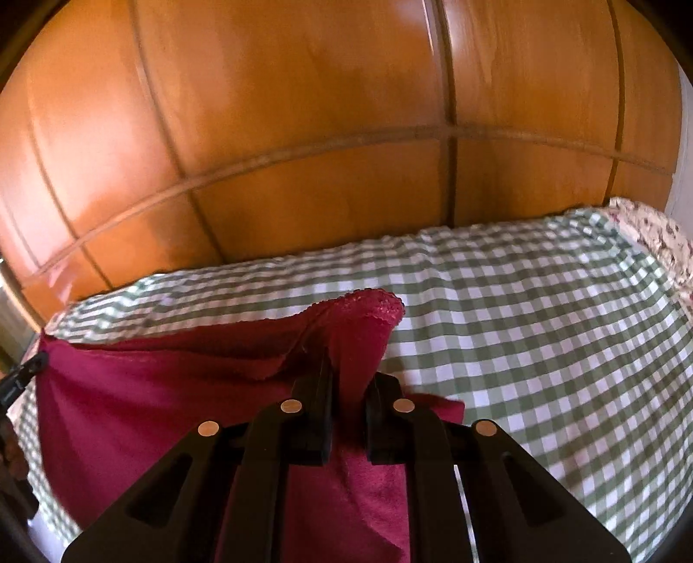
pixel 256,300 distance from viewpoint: 32 cm
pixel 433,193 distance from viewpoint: 37 cm
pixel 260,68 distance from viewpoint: 23 cm
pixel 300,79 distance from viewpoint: 25 cm
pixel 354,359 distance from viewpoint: 10 cm
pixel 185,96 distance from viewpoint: 24 cm
